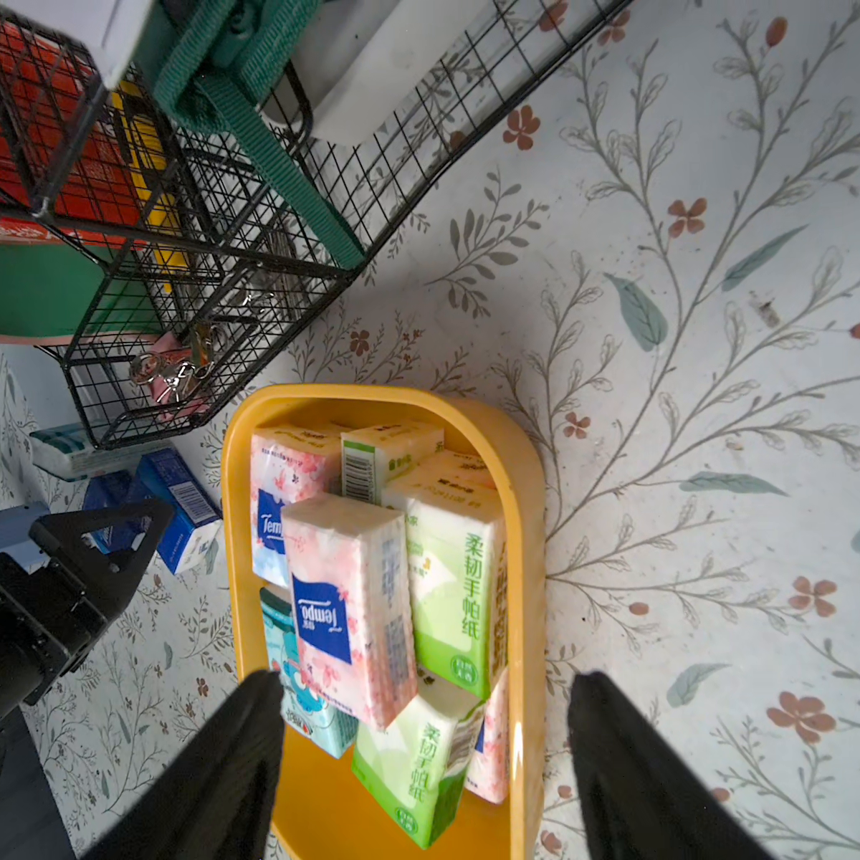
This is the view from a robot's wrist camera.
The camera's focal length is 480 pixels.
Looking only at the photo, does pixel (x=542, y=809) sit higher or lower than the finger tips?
Lower.

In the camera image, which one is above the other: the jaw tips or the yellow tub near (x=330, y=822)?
The jaw tips.

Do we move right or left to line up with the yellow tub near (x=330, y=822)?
Left.

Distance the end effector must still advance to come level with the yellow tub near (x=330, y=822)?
0.09 m.

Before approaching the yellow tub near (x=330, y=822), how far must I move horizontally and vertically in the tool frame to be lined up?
Left: 0.06 m, down: 0.23 m.

